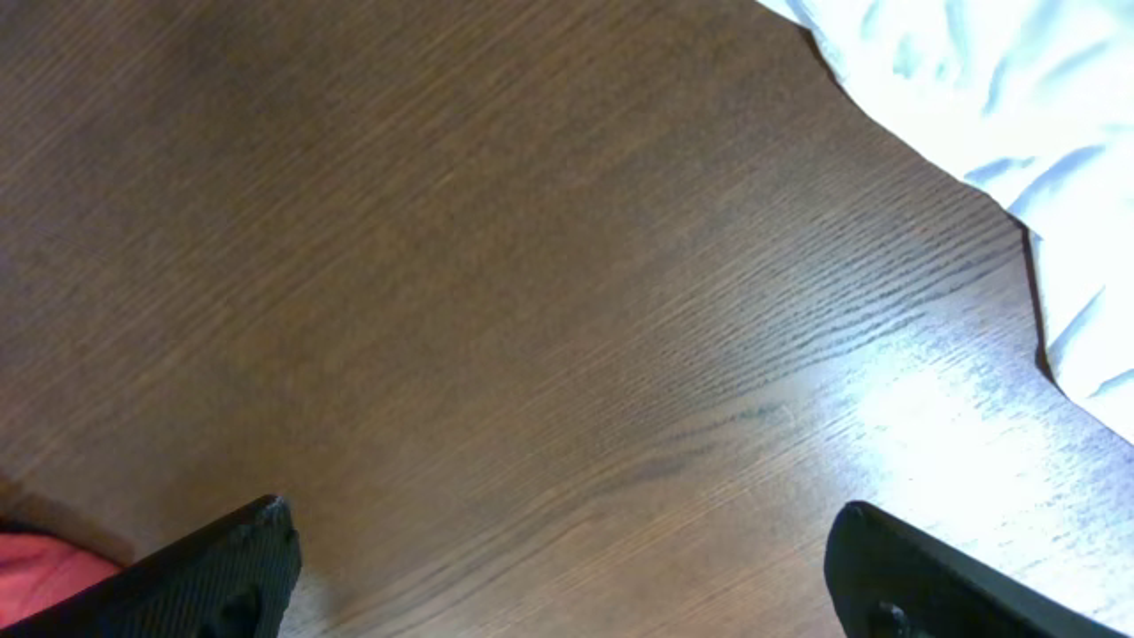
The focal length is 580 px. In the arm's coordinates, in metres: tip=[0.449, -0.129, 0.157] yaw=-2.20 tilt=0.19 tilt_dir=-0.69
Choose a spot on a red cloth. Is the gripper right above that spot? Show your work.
Red cloth: pixel (48, 569)
Going straight down, the gripper lands at: (559, 308)
Gap right in the image ≈ -0.250 m
Gap up in the image ≈ -0.131 m
Image right, in the arm's axes = (cos(yaw), sin(yaw)) = (cos(-2.20), sin(-2.20)) = (-0.589, -0.808)
Image up, in the arm's axes = (-sin(yaw), cos(yaw)) = (0.808, -0.589)
Move = gap right × image right + gap up × image up = -0.250 × (-0.589, -0.808) + (-0.131) × (0.808, -0.589) = (0.041, 0.279) m
Goal = tip + move = (0.449, -0.129) + (0.041, 0.279) = (0.490, 0.150) m
Length of the move = √(0.041² + 0.279²) = 0.282 m
Lined up (within 0.02 m)? 0.282 ≥ 0.02, so no
